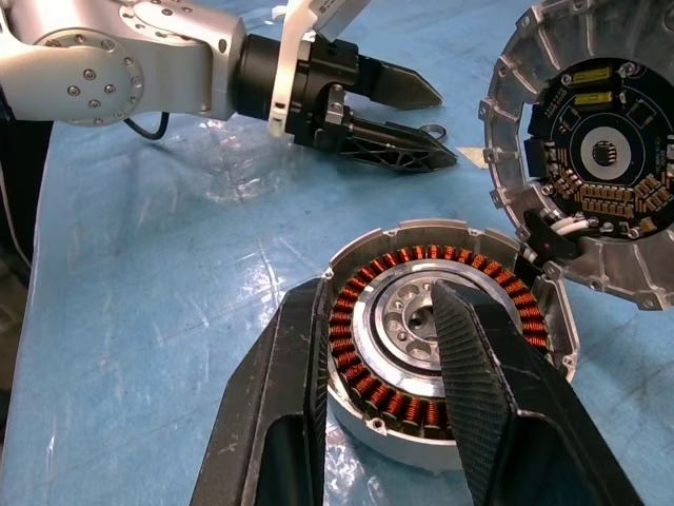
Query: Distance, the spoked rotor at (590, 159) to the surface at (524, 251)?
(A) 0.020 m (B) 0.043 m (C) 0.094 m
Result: B
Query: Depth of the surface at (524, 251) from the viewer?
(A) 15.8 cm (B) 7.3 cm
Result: A
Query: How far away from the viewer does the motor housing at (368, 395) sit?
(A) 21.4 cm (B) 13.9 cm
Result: B
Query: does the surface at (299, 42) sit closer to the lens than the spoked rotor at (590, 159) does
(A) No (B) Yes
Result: A
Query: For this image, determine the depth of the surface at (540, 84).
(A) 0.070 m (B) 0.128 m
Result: B
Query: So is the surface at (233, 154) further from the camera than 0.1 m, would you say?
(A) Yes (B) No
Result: A
